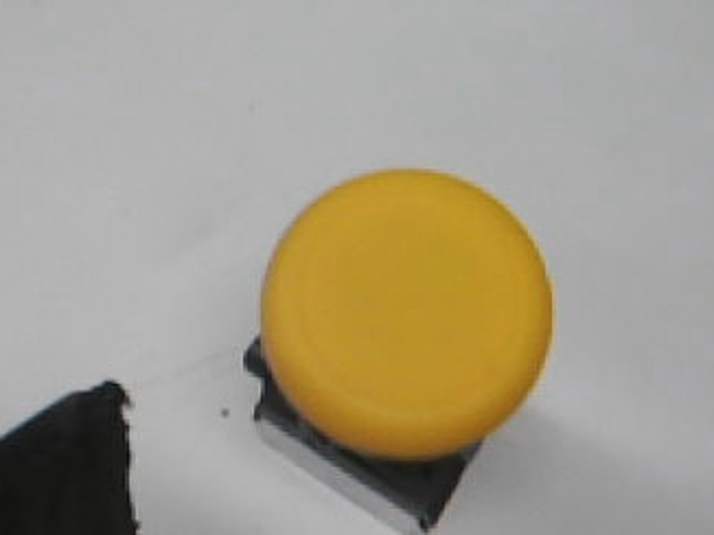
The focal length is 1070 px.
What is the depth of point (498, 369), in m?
0.138
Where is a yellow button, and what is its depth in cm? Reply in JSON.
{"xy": [408, 288], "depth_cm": 14.0}
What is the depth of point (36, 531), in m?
0.086
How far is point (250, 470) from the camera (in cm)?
20.1
